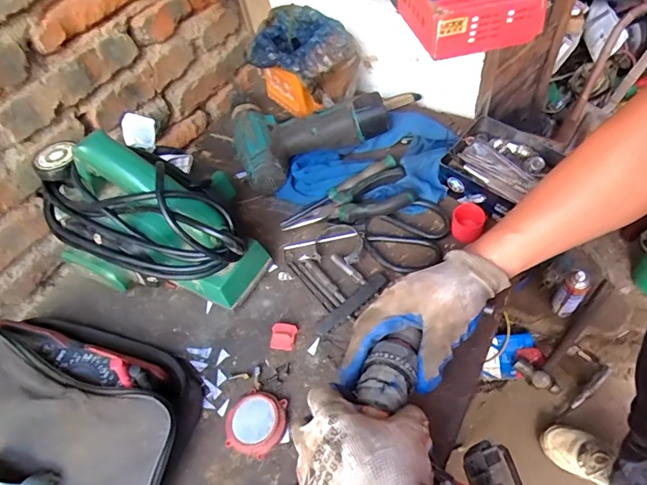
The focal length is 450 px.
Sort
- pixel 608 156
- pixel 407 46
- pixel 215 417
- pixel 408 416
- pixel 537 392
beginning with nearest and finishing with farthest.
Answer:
pixel 408 416 → pixel 608 156 → pixel 215 417 → pixel 407 46 → pixel 537 392

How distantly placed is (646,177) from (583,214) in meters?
0.057

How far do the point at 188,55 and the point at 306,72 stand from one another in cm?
31.2

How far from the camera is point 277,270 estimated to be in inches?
21.43

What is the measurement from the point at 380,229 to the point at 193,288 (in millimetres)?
226

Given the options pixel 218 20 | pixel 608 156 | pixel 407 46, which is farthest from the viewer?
pixel 218 20

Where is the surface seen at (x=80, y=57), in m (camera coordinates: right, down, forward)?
(-0.321, -0.247, 0.637)

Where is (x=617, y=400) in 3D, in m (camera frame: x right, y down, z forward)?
(0.817, 0.438, 1.195)

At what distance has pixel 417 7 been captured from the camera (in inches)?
21.03

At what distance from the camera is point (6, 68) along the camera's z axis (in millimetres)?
550

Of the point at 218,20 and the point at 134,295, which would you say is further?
the point at 218,20

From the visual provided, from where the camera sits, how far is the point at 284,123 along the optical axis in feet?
2.087

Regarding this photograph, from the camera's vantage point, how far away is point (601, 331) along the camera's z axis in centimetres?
123.9

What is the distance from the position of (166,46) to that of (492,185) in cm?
57.6

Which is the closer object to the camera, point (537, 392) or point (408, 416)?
point (408, 416)

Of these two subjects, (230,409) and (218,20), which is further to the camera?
(218,20)

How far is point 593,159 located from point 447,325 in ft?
0.651

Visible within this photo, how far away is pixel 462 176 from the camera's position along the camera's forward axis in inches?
21.10

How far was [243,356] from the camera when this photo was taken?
1.586 ft

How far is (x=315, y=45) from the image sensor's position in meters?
0.613

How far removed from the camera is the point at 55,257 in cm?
71.9

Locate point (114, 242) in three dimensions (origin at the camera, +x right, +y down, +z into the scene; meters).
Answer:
(-0.207, 0.000, 0.476)

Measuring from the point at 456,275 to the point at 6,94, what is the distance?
55.5 cm
